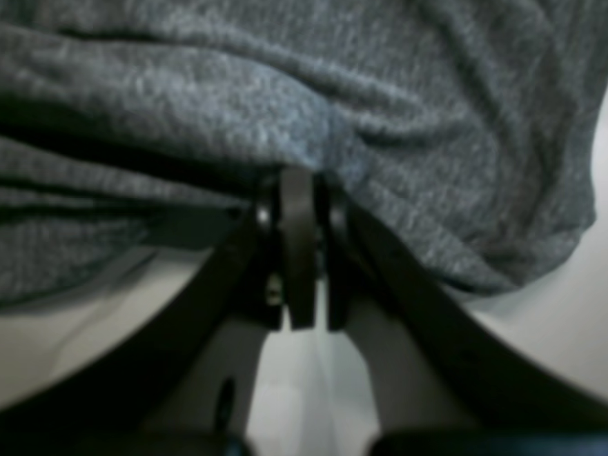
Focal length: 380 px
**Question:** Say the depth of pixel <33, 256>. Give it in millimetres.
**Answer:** I'd estimate 129 millimetres.

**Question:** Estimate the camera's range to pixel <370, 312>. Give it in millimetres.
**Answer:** Close to 80 millimetres.

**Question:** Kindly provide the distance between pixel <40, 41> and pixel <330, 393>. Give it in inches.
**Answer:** About 6.7 inches apart.

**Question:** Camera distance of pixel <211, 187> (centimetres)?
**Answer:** It's about 13.2 centimetres away.

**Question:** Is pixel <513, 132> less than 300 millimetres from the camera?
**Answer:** yes

